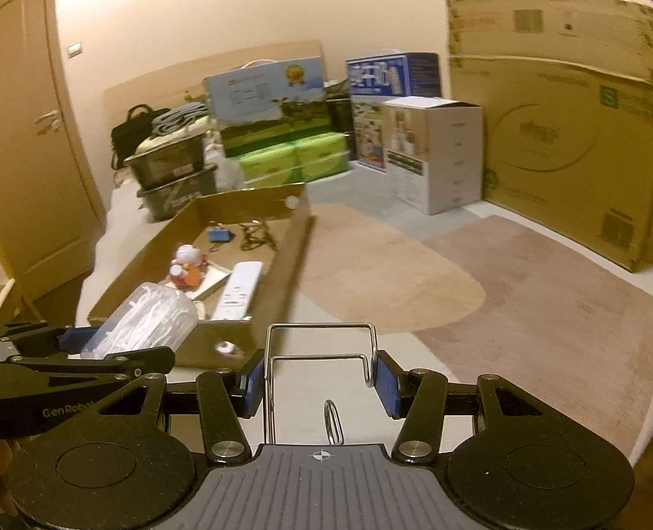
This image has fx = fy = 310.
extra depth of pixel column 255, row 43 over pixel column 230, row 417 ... 143.4 cm
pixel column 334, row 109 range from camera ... 75.9 cm
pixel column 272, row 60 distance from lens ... 157.2 cm
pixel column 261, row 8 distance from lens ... 140.6 cm
